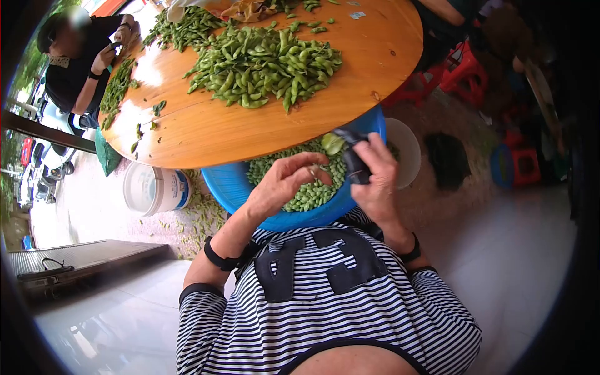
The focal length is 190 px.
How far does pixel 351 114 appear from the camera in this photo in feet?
1.032

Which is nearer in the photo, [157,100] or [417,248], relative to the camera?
[417,248]

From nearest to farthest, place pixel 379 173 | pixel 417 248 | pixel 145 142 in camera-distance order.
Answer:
pixel 379 173 < pixel 417 248 < pixel 145 142

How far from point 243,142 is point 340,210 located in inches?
8.47

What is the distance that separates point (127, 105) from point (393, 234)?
67.6 cm

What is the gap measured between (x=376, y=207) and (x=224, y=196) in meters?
0.303

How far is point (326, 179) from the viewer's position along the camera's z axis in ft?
1.020

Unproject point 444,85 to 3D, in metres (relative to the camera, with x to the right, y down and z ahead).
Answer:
(1.133, -0.668, 0.933)

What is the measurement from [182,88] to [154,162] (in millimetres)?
175

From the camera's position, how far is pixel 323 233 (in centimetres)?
30.9

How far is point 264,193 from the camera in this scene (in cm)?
26.5

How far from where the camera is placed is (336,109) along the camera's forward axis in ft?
1.031

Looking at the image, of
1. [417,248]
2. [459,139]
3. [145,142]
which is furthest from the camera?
[459,139]

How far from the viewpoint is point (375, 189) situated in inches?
8.98

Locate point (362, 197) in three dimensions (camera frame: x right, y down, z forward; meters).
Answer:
(0.094, 0.026, 0.239)

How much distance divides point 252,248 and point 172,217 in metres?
0.957

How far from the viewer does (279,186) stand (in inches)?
10.33

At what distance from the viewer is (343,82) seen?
1.056 ft

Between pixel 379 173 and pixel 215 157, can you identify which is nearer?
pixel 379 173

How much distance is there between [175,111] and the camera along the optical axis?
0.338 metres

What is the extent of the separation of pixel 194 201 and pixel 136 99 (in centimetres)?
81.4

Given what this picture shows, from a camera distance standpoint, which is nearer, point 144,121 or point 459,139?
point 144,121

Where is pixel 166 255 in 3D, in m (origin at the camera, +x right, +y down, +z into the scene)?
(-0.819, 0.519, 1.001)
